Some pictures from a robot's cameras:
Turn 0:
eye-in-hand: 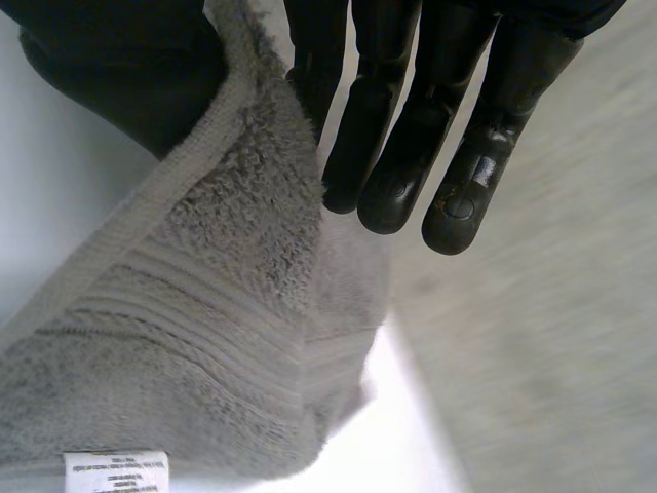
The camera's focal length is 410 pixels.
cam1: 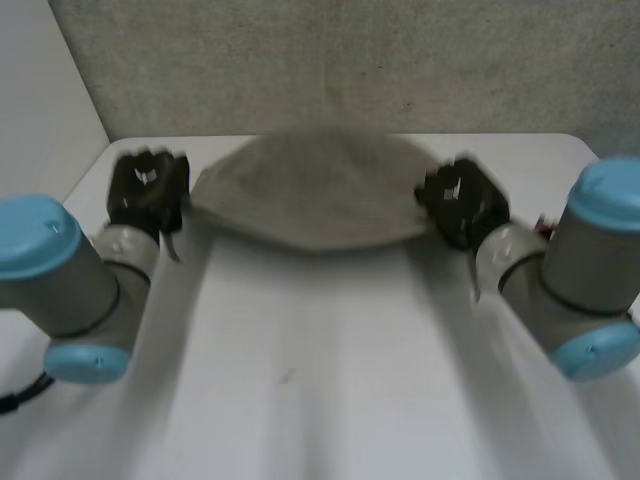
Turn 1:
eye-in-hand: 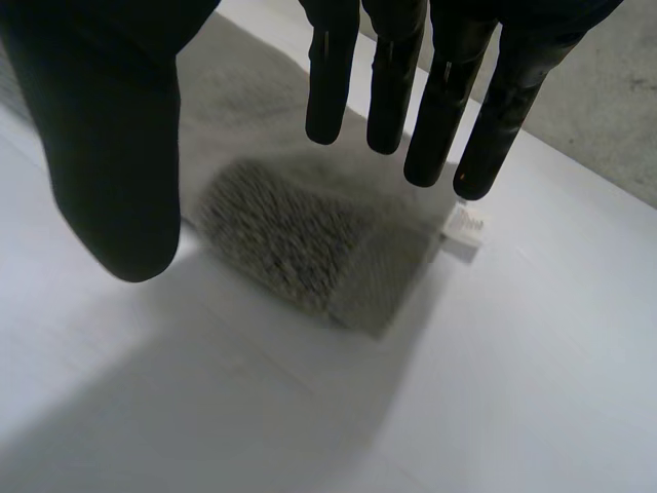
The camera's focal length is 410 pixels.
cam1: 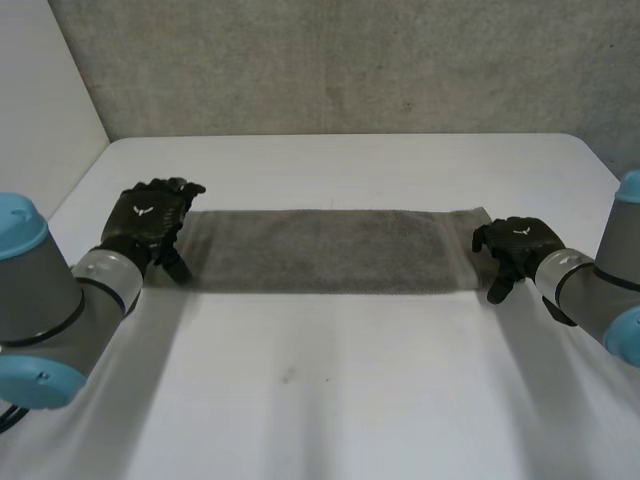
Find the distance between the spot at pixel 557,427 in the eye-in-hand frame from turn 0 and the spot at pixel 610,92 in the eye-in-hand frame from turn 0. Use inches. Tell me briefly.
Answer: Estimated: 17.5 inches.
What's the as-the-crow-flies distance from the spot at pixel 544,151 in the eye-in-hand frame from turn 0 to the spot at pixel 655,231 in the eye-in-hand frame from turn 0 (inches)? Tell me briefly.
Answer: Looks like 6.5 inches.
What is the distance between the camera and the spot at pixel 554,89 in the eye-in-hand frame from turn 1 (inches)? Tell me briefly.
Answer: Somewhere near 20.3 inches.
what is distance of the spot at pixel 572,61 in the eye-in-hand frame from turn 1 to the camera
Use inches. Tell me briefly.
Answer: The depth is 19.5 inches.
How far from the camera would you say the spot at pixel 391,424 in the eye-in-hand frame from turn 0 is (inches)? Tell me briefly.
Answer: 21.4 inches, roughly.
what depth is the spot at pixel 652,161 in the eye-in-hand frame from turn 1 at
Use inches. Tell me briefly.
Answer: Around 19.7 inches.
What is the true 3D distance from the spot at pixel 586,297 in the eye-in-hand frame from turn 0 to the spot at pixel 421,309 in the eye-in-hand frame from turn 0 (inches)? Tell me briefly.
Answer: About 8.5 inches apart.
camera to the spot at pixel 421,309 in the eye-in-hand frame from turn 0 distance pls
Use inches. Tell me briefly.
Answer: Approximately 23.8 inches.
